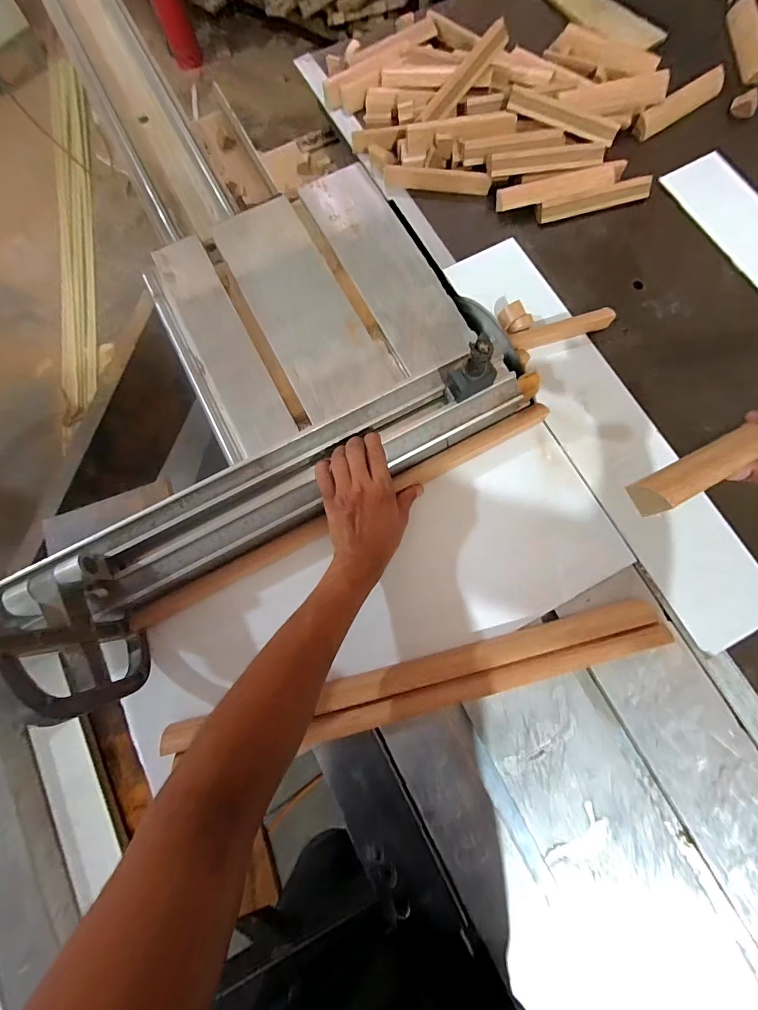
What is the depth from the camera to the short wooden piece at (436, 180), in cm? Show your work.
Opposite edges: (381, 176), (491, 185)
Physical size across the line of sight ≈ 16.7 cm
Apparent size = √((491 - 381)² + (185 - 176)²) = 110 px
Focal length ≈ 390 px
Distance = focal length · physical size / apparent size = 390 · 16.7 / 110 = 59.2 cm
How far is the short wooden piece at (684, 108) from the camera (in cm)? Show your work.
Opposite edges: (633, 133), (725, 76)
Physical size across the line of sight ≈ 16.8 cm
Apparent size = √((725 - 633)² + (133 - 76)²) = 108 px
Distance = focal length · physical size / apparent size = 390 · 16.8 / 108 = 60.7 cm
